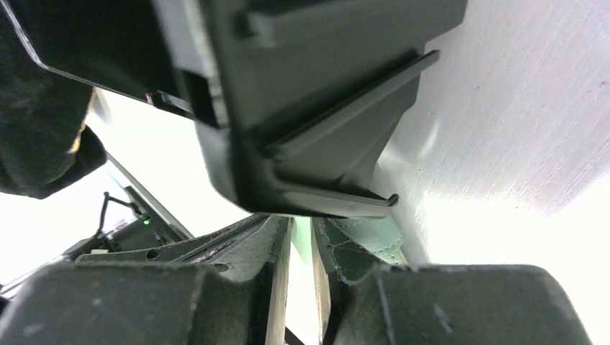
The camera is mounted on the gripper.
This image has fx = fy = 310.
**What is the depth value of the spot at pixel column 285, row 53, in inches?**
around 1.4 inches

**Compute the depth difference, the spot at pixel column 385, row 225 minus the spot at pixel column 220, row 160. (Unit: inches)**
around 3.7 inches

**Estimate the depth separation of the spot at pixel column 28, row 108 relative to the spot at pixel column 467, row 140. (Unit: inches)**
around 8.9 inches

**Of the spot at pixel column 66, row 204 and the spot at pixel column 292, row 323, which is a longer way from the camera?**
the spot at pixel column 66, row 204

**how far between the spot at pixel column 285, row 53 and the spot at pixel column 385, row 225
(Unit: inches)**
around 4.4 inches

**Could you tell me how far apart the spot at pixel column 220, row 160 and the spot at pixel column 66, row 204 really are, in inches?**
around 33.0 inches

**Please estimate how far the spot at pixel column 467, row 140 lies from the spot at pixel column 28, row 108. (Unit: inches)**
around 16.2 inches

